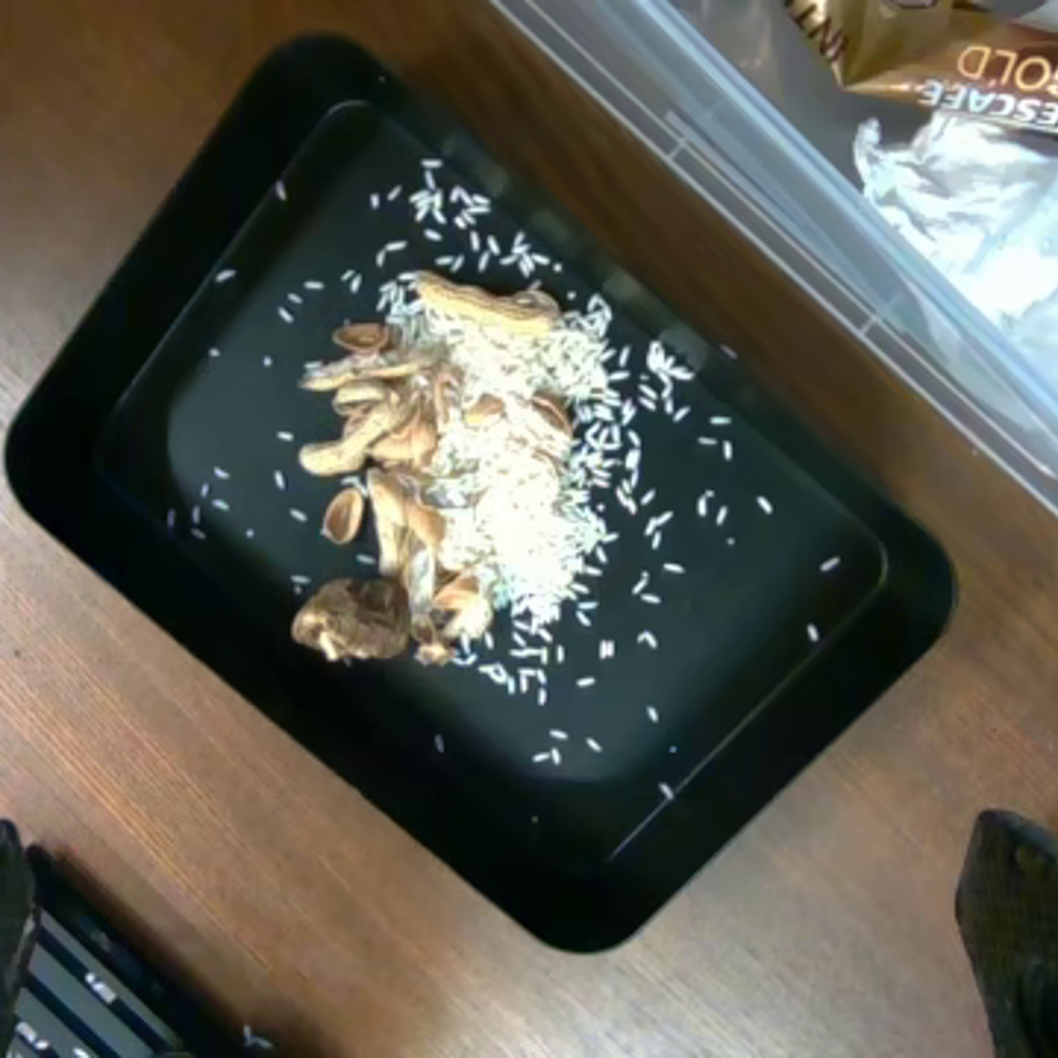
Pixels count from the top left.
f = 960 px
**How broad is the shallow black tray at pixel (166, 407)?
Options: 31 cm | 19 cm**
19 cm

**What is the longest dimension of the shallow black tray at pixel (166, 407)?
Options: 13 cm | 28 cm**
28 cm

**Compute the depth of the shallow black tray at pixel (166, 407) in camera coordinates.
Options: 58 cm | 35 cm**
35 cm

